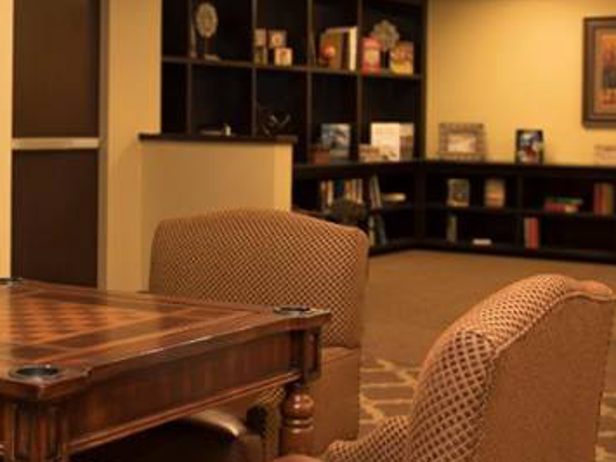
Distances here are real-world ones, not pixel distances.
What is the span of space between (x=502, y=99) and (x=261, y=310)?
31.2 feet

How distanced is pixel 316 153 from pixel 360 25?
1.60m

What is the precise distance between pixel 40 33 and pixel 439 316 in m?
3.16

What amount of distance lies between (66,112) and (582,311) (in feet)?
18.7

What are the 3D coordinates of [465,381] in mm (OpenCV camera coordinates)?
(238, 227, 1911)

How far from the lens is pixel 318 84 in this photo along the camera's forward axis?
11.2m

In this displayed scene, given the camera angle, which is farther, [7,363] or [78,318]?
[78,318]

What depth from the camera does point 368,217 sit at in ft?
36.5

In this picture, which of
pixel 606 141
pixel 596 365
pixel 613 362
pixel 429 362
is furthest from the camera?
pixel 606 141

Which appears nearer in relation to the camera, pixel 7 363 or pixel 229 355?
pixel 7 363

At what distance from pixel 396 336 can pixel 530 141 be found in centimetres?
496

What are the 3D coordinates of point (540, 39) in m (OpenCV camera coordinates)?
(2.23, -1.86, 11.85)

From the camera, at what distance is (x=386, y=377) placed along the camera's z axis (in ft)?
20.2

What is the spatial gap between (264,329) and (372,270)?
7.64 metres

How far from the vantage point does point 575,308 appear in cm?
216

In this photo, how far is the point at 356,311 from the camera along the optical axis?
3.46 m

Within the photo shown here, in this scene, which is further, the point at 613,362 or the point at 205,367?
the point at 613,362

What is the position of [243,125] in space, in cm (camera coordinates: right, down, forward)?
(-52, -85, 978)

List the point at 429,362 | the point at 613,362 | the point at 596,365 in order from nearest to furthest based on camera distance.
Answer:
the point at 429,362 < the point at 596,365 < the point at 613,362

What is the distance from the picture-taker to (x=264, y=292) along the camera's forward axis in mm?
3448

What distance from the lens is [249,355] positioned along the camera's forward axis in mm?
2665

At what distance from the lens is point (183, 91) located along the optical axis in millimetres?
8914

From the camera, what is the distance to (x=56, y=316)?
107 inches
